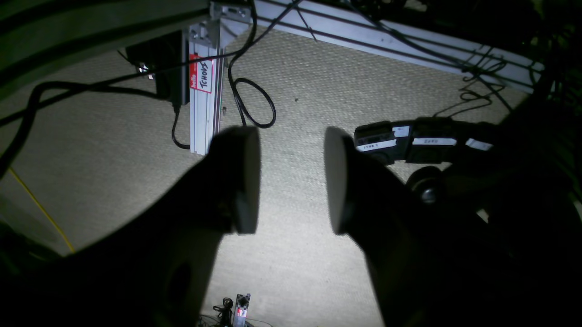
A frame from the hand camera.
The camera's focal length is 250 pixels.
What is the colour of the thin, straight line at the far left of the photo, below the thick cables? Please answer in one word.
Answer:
Yellow
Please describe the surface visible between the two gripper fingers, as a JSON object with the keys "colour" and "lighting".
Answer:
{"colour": "greyish beige", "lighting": "bright in the centre and dark towards the edges"}
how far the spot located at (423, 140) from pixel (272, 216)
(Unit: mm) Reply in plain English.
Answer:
The vector from the spot located at (423, 140) to pixel (272, 216) has a length of 551 mm.
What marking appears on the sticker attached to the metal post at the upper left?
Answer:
Handwritten dark lettering
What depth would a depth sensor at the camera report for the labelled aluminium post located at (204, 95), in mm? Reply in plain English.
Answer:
The labelled aluminium post located at (204, 95) has a depth from the camera of 595 mm.
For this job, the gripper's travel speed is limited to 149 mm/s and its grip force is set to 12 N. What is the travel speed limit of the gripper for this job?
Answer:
149 mm/s
